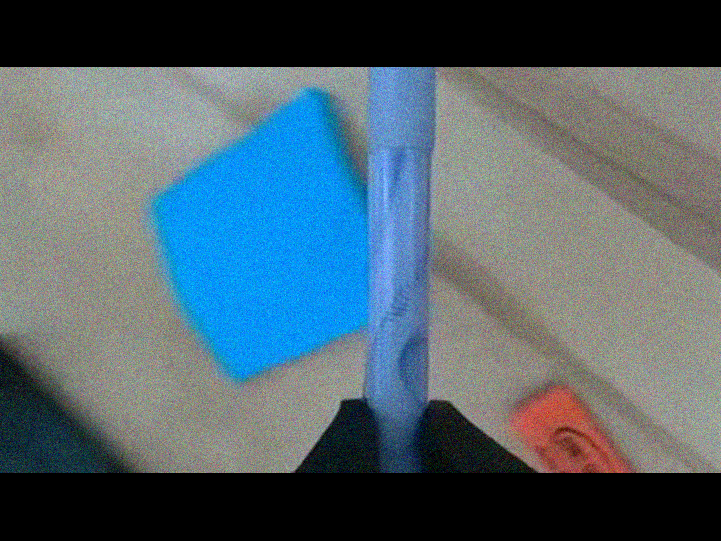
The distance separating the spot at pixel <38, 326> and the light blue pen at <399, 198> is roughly two hundred eleven millimetres.
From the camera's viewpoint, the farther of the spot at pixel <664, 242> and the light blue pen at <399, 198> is the spot at pixel <664, 242>.
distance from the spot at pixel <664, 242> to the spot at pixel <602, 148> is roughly thirty-one millimetres
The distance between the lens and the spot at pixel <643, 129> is one hundred sixty-nine millimetres.
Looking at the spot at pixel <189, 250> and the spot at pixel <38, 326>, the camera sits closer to the spot at pixel <189, 250>.
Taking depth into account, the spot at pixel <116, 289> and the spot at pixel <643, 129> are one hundred eighty-nine millimetres apart.
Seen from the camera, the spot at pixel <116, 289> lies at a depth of two hundred thirty-two millimetres.
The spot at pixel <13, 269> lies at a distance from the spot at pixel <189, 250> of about ninety-four millimetres.
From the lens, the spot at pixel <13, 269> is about two hundred forty-eight millimetres away.
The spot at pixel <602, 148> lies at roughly one hundred seventy-three millimetres from the camera.
